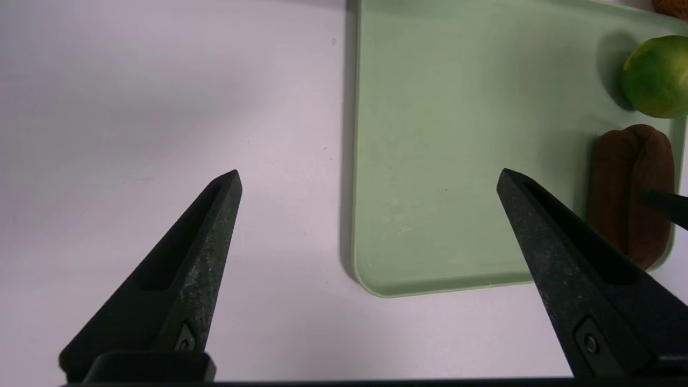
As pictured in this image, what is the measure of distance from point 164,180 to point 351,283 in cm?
16.0

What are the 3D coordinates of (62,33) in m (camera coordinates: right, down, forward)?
(-0.173, -0.098, 0.214)

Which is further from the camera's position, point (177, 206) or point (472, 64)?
point (472, 64)

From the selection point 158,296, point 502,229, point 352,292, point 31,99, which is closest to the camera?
point 158,296

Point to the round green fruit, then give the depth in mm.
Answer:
[657, 76], 311 mm

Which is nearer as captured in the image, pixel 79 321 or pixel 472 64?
pixel 79 321

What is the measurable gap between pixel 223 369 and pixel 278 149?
17.0cm

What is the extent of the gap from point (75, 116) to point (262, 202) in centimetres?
13.0

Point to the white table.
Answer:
[135,107]

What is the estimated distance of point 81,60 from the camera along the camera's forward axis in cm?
21.8

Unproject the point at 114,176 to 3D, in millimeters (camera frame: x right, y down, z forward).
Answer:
(-150, -10, 227)

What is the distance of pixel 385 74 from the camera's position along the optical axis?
277 mm

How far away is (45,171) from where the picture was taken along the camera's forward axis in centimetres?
21.6

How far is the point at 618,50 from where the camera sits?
347mm

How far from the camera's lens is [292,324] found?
27.1 cm

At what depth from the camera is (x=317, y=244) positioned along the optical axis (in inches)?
10.68

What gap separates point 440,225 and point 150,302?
26.3 centimetres

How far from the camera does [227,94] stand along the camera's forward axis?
24.4cm

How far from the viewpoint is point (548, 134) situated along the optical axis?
32.9 centimetres
